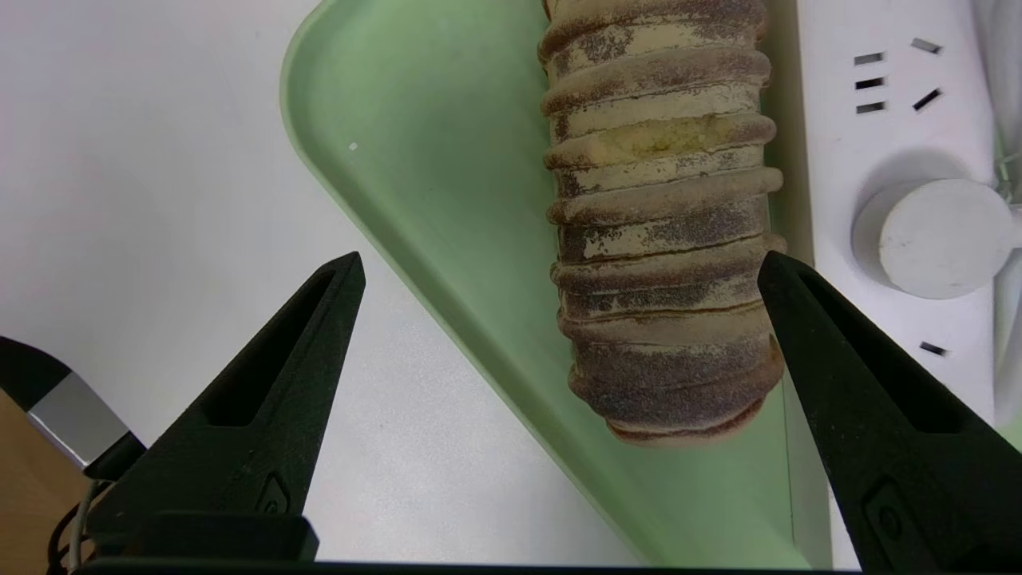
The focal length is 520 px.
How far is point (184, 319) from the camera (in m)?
0.205
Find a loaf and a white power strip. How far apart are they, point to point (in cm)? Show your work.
Loaf: at (655, 65), depth ~ 13.0 cm
White power strip: at (878, 98), depth ~ 13.8 cm
Offset in the image plane ~ 6.3 cm
Depth offset = 13.8 - 13.0 = 0.8 cm
Straight-line distance = sqrt(offset in the image plane**2 + depth offset**2) = sqrt(6.3**2 + 0.8**2) = 6.4 cm
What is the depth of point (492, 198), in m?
0.184
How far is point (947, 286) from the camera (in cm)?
13.1
